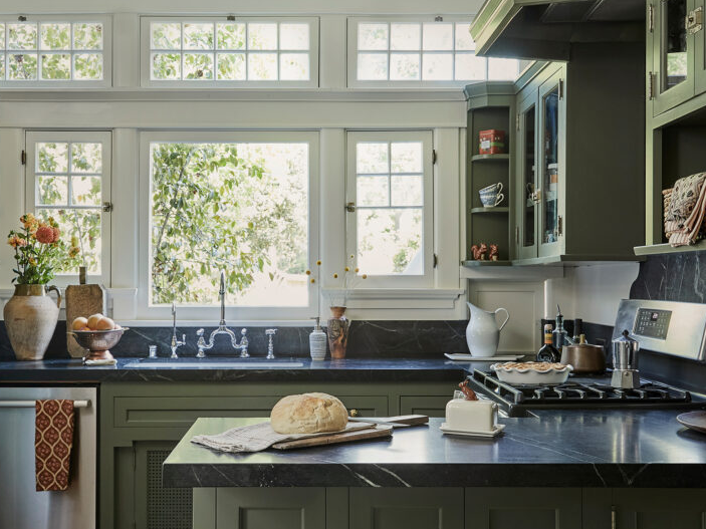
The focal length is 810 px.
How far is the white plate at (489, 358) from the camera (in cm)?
400.8
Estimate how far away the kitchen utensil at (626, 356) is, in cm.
286.5
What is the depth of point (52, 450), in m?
3.508
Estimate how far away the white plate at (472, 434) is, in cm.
202.5
